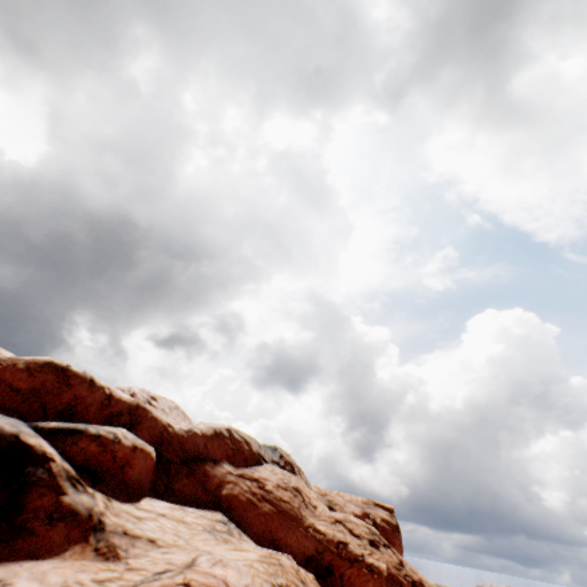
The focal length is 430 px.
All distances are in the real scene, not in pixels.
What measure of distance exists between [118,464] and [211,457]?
26.8ft

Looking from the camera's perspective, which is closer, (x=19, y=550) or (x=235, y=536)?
(x=19, y=550)

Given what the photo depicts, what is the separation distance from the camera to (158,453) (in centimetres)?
2757

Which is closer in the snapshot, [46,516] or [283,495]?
[46,516]

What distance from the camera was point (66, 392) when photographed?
1016 inches

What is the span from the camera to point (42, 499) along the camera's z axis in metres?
18.4

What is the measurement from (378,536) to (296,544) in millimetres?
8838

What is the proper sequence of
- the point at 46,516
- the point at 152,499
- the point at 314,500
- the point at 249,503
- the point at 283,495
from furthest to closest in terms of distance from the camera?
the point at 314,500
the point at 283,495
the point at 249,503
the point at 152,499
the point at 46,516

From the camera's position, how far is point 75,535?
17881mm

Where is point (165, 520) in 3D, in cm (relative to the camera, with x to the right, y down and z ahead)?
(-633, 1130, 2181)

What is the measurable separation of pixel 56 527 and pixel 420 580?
85.8 ft

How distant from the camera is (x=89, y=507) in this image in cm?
1914

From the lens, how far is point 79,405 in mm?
26029

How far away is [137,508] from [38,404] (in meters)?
8.85

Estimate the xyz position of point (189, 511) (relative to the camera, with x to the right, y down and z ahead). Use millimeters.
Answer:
(-5862, 12371, 24852)

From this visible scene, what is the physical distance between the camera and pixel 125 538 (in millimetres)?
18724

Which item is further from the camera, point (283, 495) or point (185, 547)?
point (283, 495)

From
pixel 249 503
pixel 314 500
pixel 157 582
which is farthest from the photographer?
pixel 314 500

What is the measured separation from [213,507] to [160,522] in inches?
245

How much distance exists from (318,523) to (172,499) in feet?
33.8

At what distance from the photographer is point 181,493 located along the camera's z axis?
2669 centimetres

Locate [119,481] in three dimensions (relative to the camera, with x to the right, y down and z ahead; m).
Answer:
(-9.29, 10.15, 23.55)

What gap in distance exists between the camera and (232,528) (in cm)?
2530
